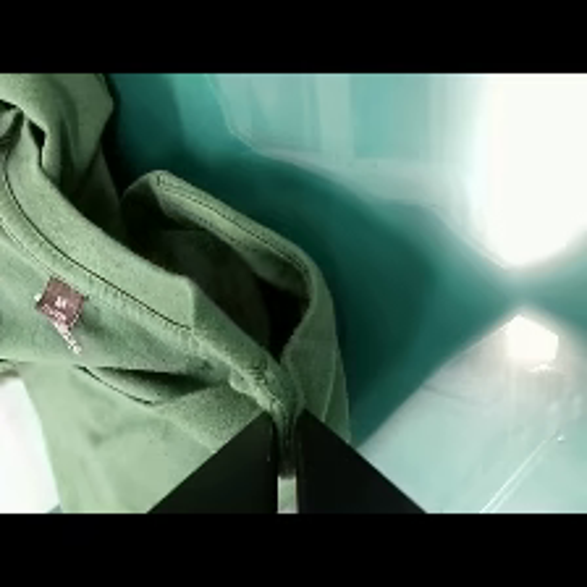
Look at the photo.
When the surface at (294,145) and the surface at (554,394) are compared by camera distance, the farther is the surface at (294,145).
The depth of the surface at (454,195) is 8.0 inches.
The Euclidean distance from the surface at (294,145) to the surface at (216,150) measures 1.8 inches.
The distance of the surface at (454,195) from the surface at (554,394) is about 3.0 inches.
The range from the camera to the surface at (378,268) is 9.3 inches.
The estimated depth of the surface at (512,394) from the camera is 8.5 inches.
